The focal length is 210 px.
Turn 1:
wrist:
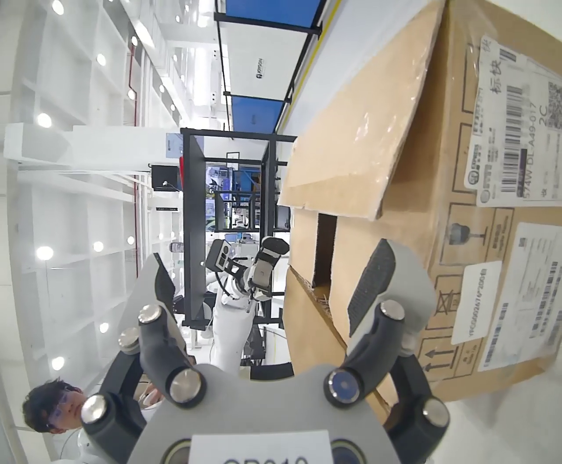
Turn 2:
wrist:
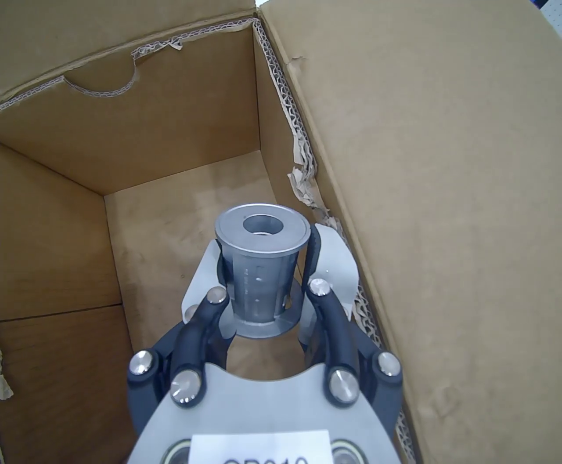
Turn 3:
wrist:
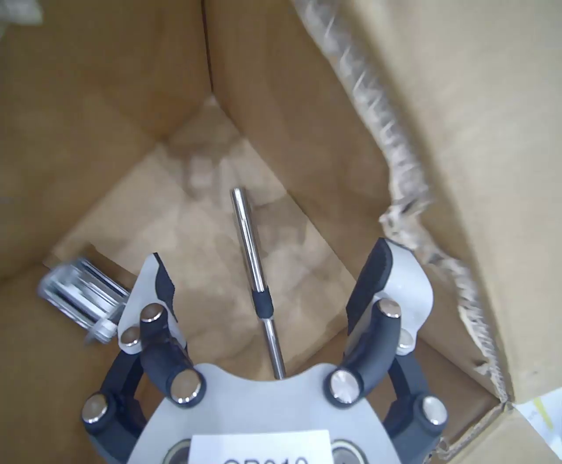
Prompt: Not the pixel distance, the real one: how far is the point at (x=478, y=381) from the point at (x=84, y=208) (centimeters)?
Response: ~34.4 centimetres.

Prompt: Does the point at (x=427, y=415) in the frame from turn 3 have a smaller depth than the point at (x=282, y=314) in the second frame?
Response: Yes.

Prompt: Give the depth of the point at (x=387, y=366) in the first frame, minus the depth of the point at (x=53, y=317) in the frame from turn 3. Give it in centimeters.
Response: -9.3 centimetres.

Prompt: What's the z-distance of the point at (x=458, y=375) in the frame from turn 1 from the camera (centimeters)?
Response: ~14.0 centimetres.

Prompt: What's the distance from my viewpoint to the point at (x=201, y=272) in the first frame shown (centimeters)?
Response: ~101.7 centimetres.

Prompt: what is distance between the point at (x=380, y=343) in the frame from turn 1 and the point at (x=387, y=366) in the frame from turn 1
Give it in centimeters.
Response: ~0.6 centimetres.

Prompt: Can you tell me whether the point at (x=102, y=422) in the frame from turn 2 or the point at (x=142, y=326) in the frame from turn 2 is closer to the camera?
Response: The point at (x=102, y=422) in the frame from turn 2.

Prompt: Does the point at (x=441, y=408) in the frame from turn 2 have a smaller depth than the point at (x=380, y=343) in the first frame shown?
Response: No.

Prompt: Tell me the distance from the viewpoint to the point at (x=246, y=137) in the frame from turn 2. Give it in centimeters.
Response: ~25.3 centimetres.

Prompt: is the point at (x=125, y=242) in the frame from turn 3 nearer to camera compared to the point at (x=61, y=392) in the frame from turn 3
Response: No.

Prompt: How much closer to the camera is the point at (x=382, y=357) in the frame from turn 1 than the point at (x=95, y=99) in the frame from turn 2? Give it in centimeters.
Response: 9.8 centimetres.

